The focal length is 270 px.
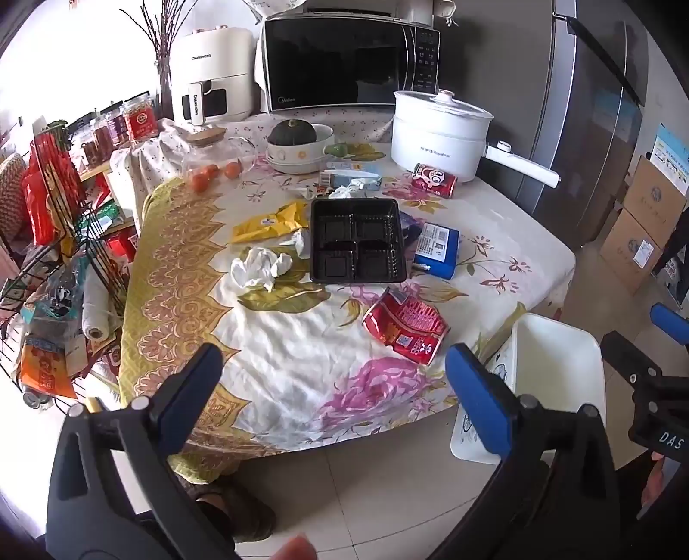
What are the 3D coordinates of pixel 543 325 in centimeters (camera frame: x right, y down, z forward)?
(35.0, 8.9, 33.3)

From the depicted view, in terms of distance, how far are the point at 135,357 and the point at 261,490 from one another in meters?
0.37

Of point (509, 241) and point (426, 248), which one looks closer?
point (426, 248)

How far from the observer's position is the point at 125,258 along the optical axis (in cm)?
44.7

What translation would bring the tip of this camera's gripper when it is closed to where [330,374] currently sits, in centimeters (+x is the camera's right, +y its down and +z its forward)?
(-0.2, 6.8, 11.8)

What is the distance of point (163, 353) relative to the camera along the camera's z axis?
0.822 feet

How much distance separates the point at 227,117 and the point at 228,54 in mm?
183

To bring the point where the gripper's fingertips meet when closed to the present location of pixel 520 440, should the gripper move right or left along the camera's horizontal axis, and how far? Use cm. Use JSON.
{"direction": "right", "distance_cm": 5.4}

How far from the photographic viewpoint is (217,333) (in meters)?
0.28

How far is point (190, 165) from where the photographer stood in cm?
44.9

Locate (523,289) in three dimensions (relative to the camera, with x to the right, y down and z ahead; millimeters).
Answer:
(277, 26, 311)

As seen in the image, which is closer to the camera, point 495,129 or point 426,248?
point 426,248

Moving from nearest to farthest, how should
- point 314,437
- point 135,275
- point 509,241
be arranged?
1. point 314,437
2. point 135,275
3. point 509,241

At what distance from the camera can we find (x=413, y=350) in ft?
0.77

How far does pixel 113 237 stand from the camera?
67.2 centimetres

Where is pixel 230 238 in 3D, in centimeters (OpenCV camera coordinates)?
(-16.0, -5.2, 39.2)

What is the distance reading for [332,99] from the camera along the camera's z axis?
0.55 metres

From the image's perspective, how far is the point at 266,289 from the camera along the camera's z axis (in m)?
0.33

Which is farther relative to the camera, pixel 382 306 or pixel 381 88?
pixel 381 88

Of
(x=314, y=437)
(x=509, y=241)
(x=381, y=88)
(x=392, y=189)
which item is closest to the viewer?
(x=314, y=437)

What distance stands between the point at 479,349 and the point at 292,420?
235mm

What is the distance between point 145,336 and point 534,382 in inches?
25.92

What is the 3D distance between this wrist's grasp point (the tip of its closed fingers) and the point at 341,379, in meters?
0.14

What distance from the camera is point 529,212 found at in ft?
1.81

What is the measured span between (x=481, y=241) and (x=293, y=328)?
326mm

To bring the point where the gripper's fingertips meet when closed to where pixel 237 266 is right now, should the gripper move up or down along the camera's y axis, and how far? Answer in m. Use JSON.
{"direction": "up", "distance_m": 0.041}

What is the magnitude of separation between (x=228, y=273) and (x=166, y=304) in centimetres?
9.7
